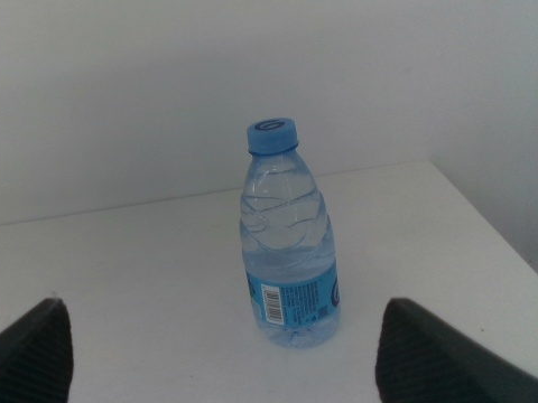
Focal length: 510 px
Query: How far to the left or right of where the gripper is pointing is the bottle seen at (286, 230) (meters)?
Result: 0.050 m to the right, roughly.
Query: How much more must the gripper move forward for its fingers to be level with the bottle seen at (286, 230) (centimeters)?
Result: It's 20.3 cm.
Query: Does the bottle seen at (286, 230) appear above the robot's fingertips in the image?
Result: Yes.
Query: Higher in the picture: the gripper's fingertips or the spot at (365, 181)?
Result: The spot at (365, 181) is higher in the picture.
